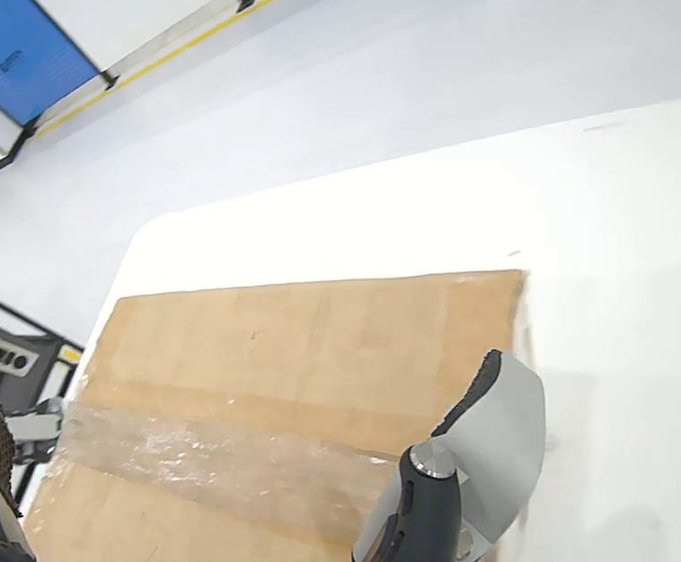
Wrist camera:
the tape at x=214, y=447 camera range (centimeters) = 24.0
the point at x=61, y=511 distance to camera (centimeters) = 25.1
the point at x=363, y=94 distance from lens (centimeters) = 186.3
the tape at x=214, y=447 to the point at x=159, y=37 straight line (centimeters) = 358.8
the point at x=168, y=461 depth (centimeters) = 24.5
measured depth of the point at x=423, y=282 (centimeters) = 25.1
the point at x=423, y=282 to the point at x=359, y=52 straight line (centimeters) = 203.0
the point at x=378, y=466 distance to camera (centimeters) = 20.5
